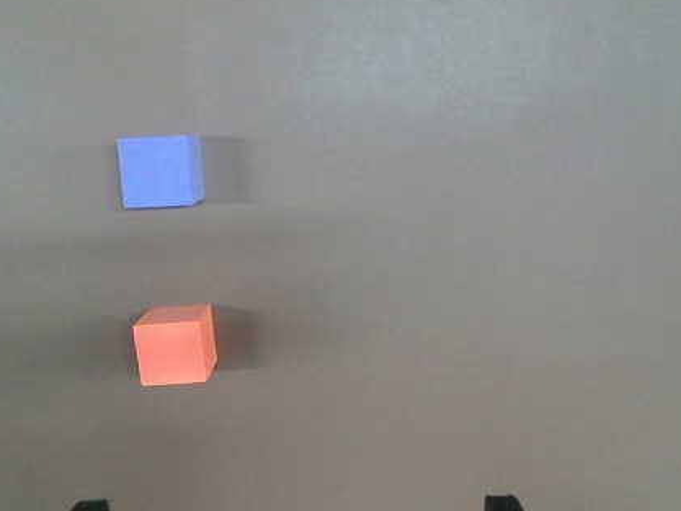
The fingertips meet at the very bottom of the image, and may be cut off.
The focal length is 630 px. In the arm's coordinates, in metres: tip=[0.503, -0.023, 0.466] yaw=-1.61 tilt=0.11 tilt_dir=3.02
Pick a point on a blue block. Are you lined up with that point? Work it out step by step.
Blue block: pixel (160, 168)
Going straight down, the gripper lands at: (328, 231)
Error right in the picture ≈ -0.145 m
Error up in the picture ≈ 0.067 m
Picture right, in the arm's axes = (cos(yaw), sin(yaw)) = (cos(-1.61), sin(-1.61)) = (-0.039, -0.999)
Picture up, in the arm's axes = (-sin(yaw), cos(yaw)) = (0.999, -0.039)
Move = error right × picture right + error up × picture up = -0.145 × (-0.039, -0.999) + 0.067 × (0.999, -0.039) = (0.073, 0.142) m
Target = tip + move = (0.503, -0.023) + (0.073, 0.142) = (0.576, 0.119) m
Distance to move = √(0.073² + 0.142²) = 0.160 m
Lined up (within 0.02 m)? 0.160 ≥ 0.02, so no
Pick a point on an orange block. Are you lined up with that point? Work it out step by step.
Orange block: pixel (175, 342)
Going straight down, the gripper lands at: (328, 231)
Error right in the picture ≈ -0.143 m
Error up in the picture ≈ -0.093 m
Picture right, in the arm's axes = (cos(yaw), sin(yaw)) = (cos(-1.61), sin(-1.61)) = (-0.039, -0.999)
Picture up, in the arm's axes = (-sin(yaw), cos(yaw)) = (0.999, -0.039)
Move = error right × picture right + error up × picture up = -0.143 × (-0.039, -0.999) + (-0.093) × (0.999, -0.039) = (-0.087, 0.146) m
Target = tip + move = (0.503, -0.023) + (-0.087, 0.146) = (0.416, 0.123) m
Distance to move = √((-0.087)² + 0.146²) = 0.170 m
Lined up (within 0.02 m)? 0.170 ≥ 0.02, so no
